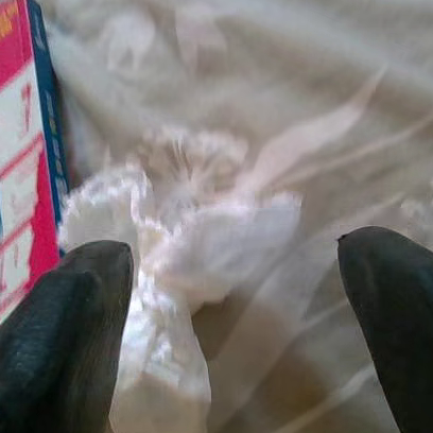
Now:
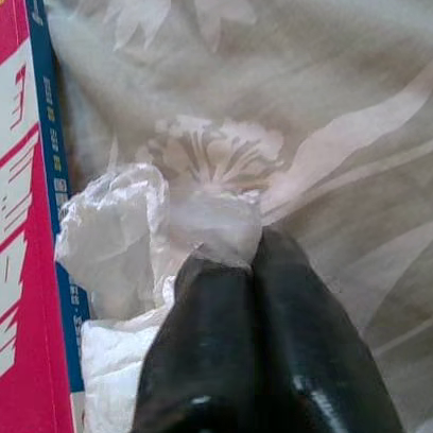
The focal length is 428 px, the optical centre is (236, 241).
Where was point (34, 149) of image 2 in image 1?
[39, 155]
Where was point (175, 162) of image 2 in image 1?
[159, 166]
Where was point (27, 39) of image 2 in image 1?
[31, 62]
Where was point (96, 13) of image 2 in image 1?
[90, 38]
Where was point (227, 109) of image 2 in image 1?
[203, 121]
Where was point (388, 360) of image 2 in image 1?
[331, 320]
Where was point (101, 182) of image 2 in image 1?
[96, 181]
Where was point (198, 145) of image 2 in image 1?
[179, 151]
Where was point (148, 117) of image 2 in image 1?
[136, 128]
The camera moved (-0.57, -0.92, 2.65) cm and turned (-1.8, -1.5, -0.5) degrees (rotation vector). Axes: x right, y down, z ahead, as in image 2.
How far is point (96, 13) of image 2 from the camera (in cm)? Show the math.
In image 1: (90, 38)
Lens distortion: small
Corrected for the turn = (90, 38) rotated by (1.8, 1.5, 0.5) degrees = (102, 22)
Parallax in y = 22 − 13 = 9 px, too small to triangulate
Depth by eye ≈ 17.5 cm
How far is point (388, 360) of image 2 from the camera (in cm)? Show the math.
In image 1: (331, 320)
Lens distortion: small
Corrected for the turn = (331, 320) rotated by (1.8, 1.5, 0.5) degrees = (342, 307)
Parallax in y = 307 − 360 = -53 px
Pixels from centre = 307 − 241 = 66 px
Depth = (focal length × move down − pixels from centre × move ahead) ÷ parallax = (428 × (-0.92) − 66 × 2.65) ÷ (-53) = (-393.76 − 174.9) ÷ (-53) = -568.66 ÷ (-53) = 10.7 cm
